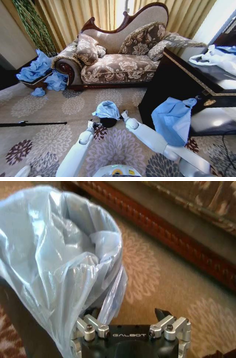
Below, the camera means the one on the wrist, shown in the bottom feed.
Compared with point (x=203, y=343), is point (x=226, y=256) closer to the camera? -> No.
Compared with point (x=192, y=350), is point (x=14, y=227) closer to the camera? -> Yes.
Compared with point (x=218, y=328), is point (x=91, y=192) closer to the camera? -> No.
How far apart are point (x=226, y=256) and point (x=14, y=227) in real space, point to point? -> 78.3 cm.
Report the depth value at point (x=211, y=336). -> 51.3 cm.
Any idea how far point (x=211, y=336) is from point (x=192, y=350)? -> 13.2 cm.
